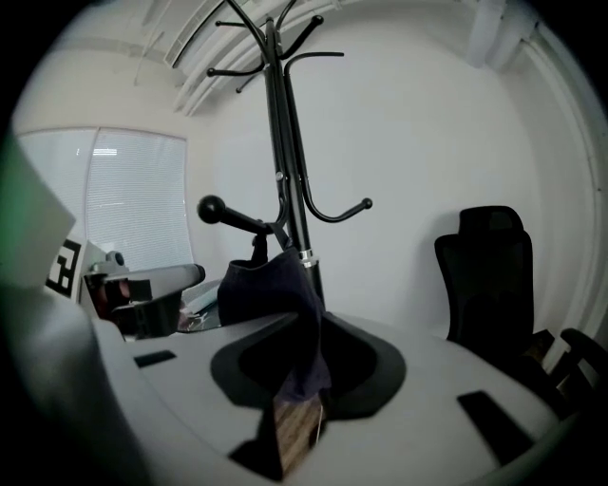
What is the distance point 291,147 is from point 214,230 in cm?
140.3

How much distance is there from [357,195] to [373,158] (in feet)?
0.72

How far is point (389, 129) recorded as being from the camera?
58.6cm

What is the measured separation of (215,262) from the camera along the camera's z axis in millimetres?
1319

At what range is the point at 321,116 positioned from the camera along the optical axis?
0.73 metres

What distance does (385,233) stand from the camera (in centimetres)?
69.6

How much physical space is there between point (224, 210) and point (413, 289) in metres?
0.90

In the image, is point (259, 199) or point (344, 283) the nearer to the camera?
point (344, 283)

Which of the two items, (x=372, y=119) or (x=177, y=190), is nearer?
(x=372, y=119)

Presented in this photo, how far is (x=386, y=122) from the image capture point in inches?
23.04

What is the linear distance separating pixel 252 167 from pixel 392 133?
1.02m

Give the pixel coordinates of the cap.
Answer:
[284,295]

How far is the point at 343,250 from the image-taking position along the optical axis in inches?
31.94

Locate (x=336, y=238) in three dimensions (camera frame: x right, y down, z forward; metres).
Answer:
(0.177, -0.015, 0.820)

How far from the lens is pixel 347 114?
664mm

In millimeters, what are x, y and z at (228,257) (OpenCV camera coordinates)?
(-736, 156, 1253)

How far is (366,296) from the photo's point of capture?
0.79 metres
